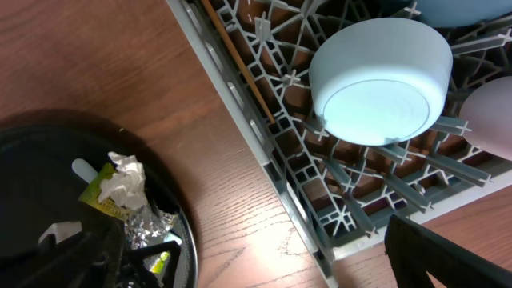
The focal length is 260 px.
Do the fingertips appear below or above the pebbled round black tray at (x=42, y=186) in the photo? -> Below.
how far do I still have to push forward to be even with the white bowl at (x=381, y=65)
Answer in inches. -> 4.7 inches.
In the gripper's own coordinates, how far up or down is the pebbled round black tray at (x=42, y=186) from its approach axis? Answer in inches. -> 5.0 inches down.
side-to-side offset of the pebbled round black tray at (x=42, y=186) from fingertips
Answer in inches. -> 11.3 inches left.
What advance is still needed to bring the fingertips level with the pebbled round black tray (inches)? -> 8.5 inches.
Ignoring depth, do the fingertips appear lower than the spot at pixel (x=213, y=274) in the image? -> No.
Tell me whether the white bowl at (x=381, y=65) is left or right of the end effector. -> Right.
